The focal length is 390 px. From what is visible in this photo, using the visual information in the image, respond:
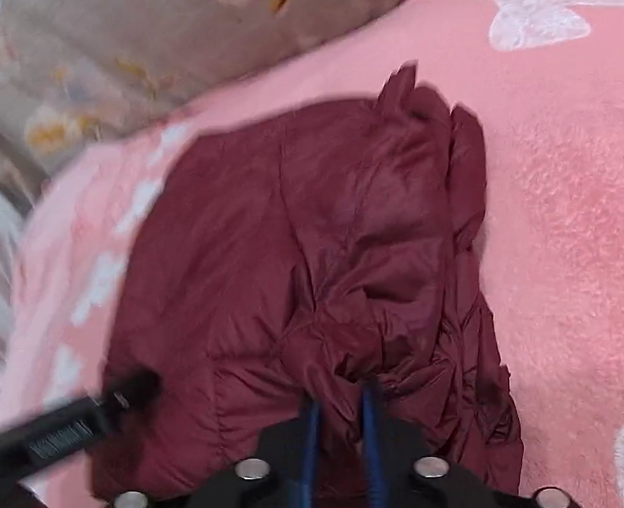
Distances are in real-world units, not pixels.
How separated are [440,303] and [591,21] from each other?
0.366 meters

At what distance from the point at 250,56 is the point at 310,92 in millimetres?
227

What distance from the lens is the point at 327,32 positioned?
57.1 centimetres

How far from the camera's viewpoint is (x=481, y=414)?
13.0 centimetres

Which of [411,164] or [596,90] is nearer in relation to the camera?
[411,164]

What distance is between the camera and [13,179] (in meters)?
0.687

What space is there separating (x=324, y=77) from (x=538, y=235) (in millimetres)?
354

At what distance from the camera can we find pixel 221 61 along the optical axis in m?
0.610

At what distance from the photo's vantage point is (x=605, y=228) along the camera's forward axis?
0.164 m

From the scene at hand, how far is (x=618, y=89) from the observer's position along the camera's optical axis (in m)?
0.209

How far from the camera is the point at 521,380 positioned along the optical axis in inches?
5.83

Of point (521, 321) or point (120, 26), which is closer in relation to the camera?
point (521, 321)

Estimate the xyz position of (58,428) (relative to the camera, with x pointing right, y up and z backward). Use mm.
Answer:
(-110, -69, -130)

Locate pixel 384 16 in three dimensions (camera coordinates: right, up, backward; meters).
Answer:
(0.104, 0.377, -0.534)

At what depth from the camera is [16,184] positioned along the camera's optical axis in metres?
0.702

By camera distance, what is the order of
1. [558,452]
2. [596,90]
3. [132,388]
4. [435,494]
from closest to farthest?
[435,494] → [558,452] → [132,388] → [596,90]

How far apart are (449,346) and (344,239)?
6.1 centimetres

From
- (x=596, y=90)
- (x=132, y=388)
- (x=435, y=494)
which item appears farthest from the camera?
(x=596, y=90)

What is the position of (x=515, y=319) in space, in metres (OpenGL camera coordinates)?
(0.096, -0.030, -0.168)

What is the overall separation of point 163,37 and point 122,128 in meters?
0.262

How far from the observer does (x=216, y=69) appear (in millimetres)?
628

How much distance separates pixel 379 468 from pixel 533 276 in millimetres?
143

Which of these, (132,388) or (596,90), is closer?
(132,388)
